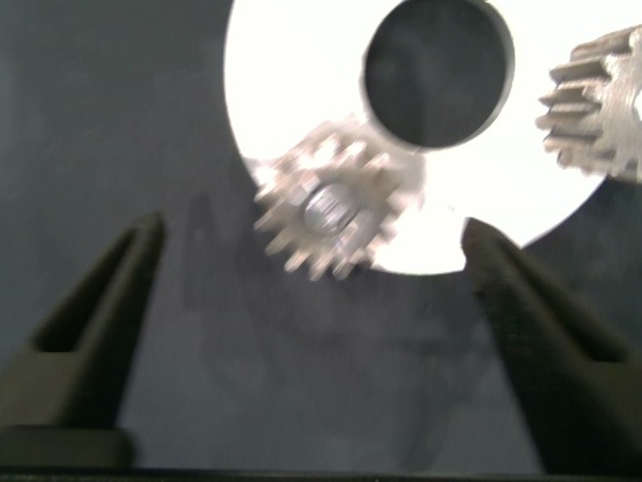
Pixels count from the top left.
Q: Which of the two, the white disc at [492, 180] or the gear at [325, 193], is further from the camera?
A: Looks like the white disc.
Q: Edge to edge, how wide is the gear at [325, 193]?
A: About 0.038 m.
